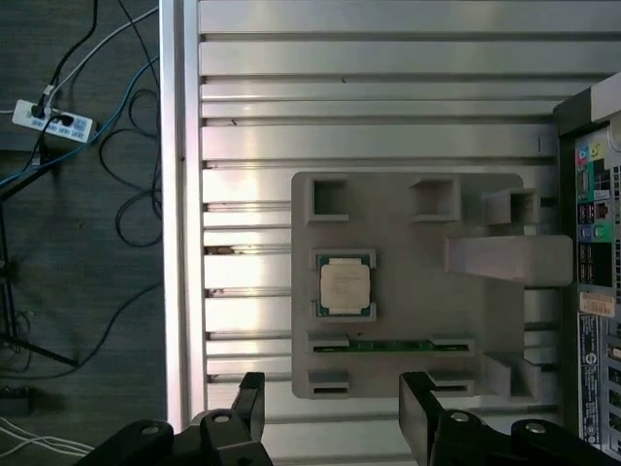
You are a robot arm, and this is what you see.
Prompt: How far is the thin green strip at (388, 345) from where the picture was taken? Answer in mm. Digits only.
Response: 349

Prompt: How far off is the case wall at (593, 243) from the tray at (408, 233)? Answer in mm. Digits only.
Response: 156

Prompt: i need the depth for point (145, 410)
Answer in mm. Digits only.
Response: 1176

Prompt: what depth is the tray at (408, 233) at
Answer in mm. Digits only.
Response: 355

